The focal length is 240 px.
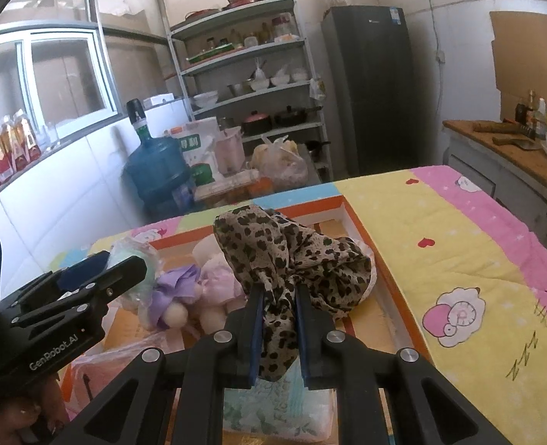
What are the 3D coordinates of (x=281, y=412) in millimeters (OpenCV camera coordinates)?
(3, 100, 96)

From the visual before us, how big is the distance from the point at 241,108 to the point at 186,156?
0.96 metres

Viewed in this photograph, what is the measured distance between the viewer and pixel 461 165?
73.5 cm

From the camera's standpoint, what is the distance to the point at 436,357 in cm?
11.5

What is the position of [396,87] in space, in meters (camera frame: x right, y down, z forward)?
(0.863, -0.962, 1.324)

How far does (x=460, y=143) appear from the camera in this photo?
68.3 centimetres

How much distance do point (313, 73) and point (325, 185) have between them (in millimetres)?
1513

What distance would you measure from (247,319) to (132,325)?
197 mm

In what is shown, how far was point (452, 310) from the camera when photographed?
13.9 cm

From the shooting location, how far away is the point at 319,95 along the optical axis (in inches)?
59.51

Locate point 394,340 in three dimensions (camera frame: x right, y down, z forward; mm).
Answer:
(84, 82, 135)

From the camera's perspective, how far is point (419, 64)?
4.283 ft

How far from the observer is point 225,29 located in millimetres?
1515

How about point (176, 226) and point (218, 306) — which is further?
point (176, 226)

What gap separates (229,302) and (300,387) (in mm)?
89

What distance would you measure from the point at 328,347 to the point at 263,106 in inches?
81.94

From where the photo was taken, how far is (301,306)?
0.10 metres

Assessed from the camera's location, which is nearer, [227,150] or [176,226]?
[176,226]

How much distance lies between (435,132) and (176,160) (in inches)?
71.62

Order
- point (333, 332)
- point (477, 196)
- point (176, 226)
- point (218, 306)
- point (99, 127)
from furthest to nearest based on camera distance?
point (99, 127) > point (176, 226) > point (477, 196) > point (218, 306) > point (333, 332)

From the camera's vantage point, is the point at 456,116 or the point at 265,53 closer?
the point at 456,116

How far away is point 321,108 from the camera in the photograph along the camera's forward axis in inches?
64.24

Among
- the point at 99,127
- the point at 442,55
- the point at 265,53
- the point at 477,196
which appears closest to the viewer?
the point at 477,196
